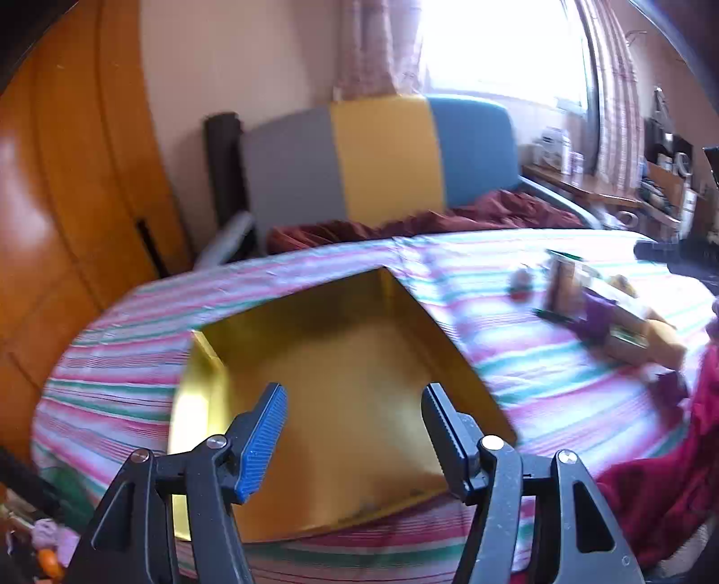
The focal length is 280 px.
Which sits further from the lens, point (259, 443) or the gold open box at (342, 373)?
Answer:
As for the gold open box at (342, 373) and point (259, 443), the farther away is the gold open box at (342, 373).
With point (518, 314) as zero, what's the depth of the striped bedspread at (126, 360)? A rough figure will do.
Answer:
The additional distance from the camera to the striped bedspread at (126, 360), beyond point (518, 314), is 6 cm.
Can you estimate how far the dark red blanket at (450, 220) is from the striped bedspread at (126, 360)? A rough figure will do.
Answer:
Taking depth into account, the striped bedspread at (126, 360) and the dark red blanket at (450, 220) are 70 cm apart.
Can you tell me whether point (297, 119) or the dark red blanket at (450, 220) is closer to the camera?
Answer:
In the depth comparison of point (297, 119) and the dark red blanket at (450, 220), the closer one is the dark red blanket at (450, 220).
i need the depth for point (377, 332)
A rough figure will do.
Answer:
From where the picture was taken, point (377, 332) is about 34 cm away.
